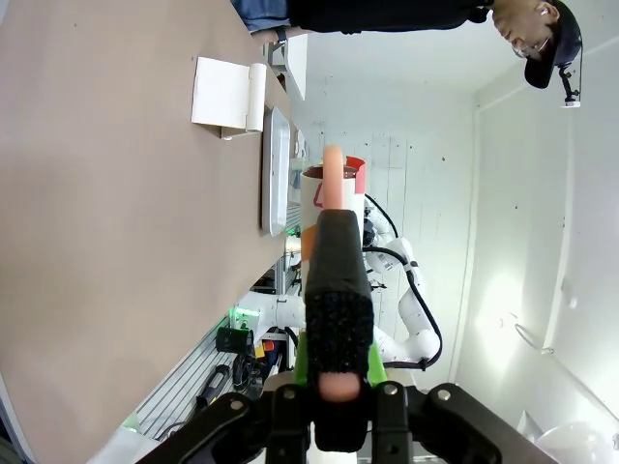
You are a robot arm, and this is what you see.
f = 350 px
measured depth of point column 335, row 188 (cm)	18.0
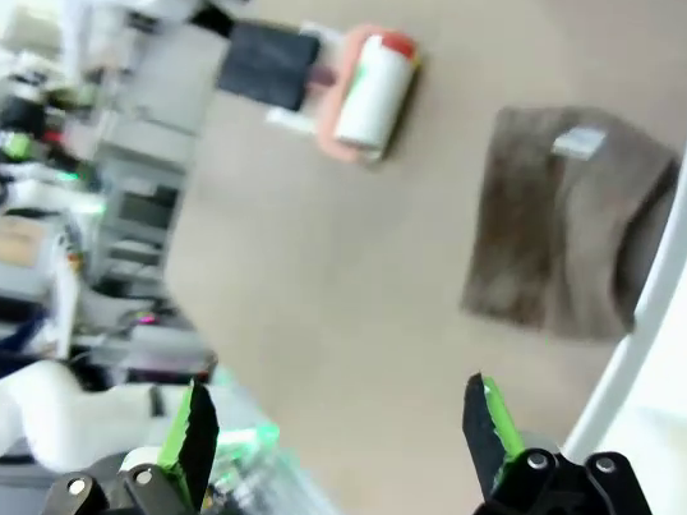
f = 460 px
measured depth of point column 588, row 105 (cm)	29.7
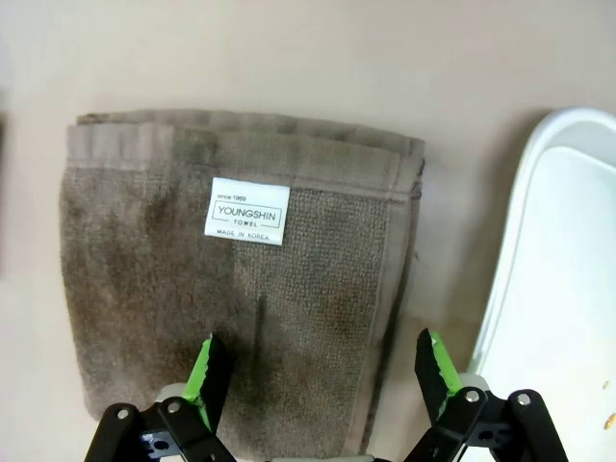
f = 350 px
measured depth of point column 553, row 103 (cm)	13.3
